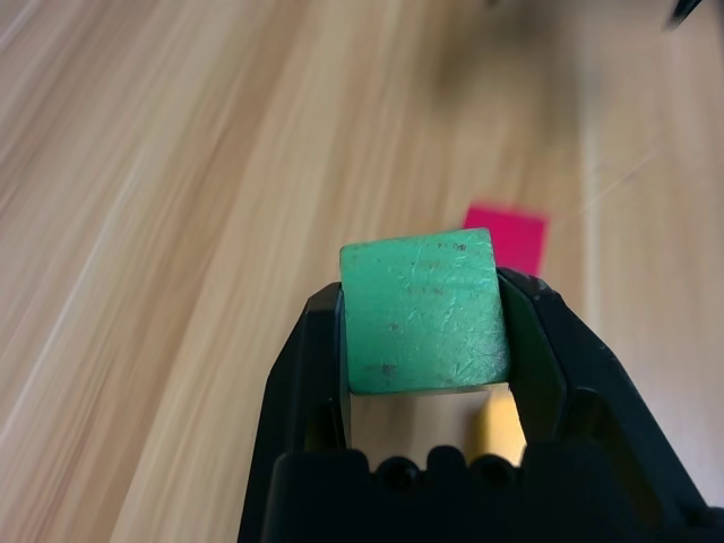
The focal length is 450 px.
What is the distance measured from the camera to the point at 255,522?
2.58 inches

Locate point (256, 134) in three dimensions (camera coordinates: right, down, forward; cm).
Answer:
(-7.4, -9.8, 31.1)

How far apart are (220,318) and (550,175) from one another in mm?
221

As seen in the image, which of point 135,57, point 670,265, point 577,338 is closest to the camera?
point 577,338

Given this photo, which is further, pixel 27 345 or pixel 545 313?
pixel 27 345

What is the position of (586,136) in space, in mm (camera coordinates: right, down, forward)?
(147, -91, 292)

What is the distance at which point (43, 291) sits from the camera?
267 mm

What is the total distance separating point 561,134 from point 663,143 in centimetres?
6.1

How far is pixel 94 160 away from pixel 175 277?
0.119 metres

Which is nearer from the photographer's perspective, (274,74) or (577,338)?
(577,338)

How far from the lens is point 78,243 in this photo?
0.924ft

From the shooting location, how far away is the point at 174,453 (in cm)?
22.8

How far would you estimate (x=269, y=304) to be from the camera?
25.4cm

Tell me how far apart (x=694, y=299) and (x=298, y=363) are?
0.788 feet

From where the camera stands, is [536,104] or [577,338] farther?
[536,104]

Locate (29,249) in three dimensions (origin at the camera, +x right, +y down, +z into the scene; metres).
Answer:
(-0.210, -0.016, 0.280)

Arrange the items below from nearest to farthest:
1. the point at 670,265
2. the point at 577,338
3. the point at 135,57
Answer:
the point at 577,338 < the point at 670,265 < the point at 135,57

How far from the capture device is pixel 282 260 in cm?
26.4

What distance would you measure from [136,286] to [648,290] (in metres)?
0.296

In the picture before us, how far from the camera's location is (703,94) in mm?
292

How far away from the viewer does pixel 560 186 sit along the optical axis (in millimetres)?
280

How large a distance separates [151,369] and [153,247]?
7.9cm

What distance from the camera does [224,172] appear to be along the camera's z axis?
0.299 m
